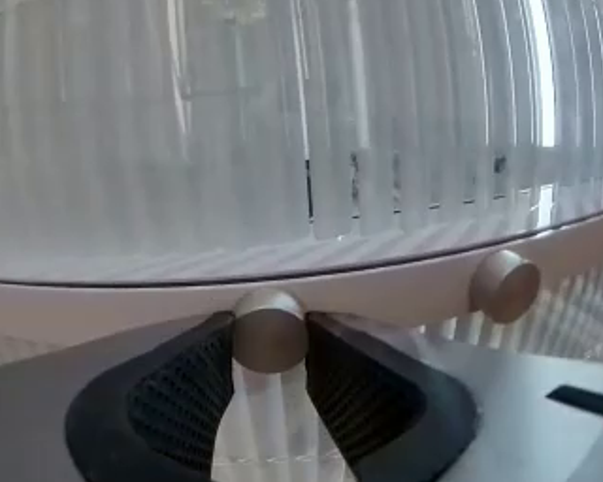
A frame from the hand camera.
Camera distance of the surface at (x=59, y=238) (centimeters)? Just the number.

12.6

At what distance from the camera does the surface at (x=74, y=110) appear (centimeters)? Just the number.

10.4

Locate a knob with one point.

(x=270, y=334)

